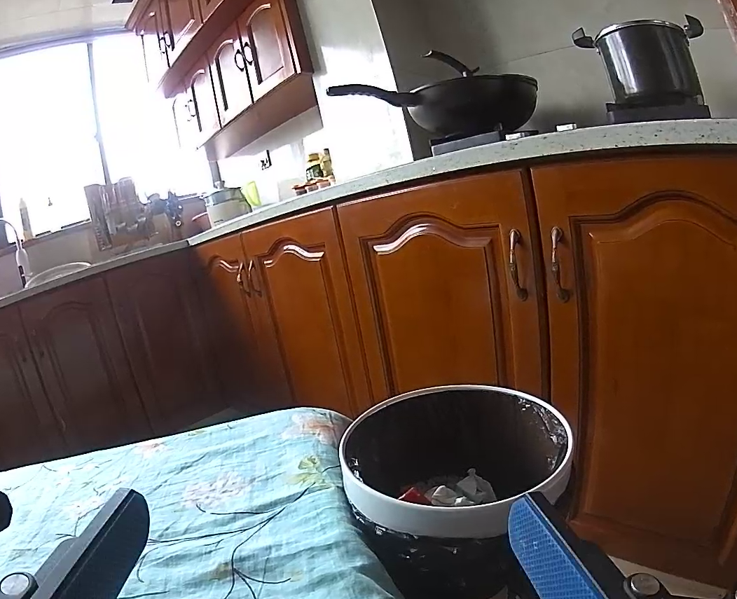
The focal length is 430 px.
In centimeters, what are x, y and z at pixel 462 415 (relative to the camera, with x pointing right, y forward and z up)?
(9.8, 42.5, -11.7)

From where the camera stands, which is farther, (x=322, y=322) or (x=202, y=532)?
(x=322, y=322)

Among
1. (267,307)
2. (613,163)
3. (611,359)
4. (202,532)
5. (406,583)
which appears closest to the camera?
(406,583)

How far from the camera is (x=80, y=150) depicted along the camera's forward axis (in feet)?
5.706

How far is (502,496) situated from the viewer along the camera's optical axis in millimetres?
402

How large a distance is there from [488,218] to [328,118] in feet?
2.738

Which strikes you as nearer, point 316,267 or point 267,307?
point 316,267

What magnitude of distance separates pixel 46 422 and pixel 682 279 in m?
1.753

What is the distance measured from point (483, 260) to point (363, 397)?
0.491m

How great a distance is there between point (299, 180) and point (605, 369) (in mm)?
1352

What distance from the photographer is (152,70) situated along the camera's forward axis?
1.784 m

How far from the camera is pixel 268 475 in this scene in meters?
0.373

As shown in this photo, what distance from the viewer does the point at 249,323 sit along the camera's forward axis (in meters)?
1.344

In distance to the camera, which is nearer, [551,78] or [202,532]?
[202,532]

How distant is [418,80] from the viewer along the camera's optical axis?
3.736 ft

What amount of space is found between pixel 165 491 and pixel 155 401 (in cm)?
123.1

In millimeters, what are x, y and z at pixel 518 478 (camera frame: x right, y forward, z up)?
(155, 390, -173)

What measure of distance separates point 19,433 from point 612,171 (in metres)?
1.759

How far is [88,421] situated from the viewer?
1.264m

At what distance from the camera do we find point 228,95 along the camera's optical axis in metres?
1.585

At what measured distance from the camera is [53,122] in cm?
164.2

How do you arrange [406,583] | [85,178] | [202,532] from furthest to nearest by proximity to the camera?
1. [85,178]
2. [202,532]
3. [406,583]

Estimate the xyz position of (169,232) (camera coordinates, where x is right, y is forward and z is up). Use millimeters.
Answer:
(-871, 1771, 324)
